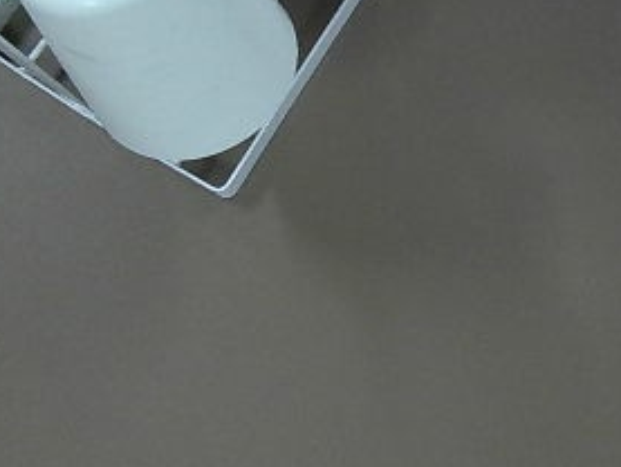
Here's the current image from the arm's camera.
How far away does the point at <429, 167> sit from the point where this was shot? 44.4 centimeters
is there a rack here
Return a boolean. True
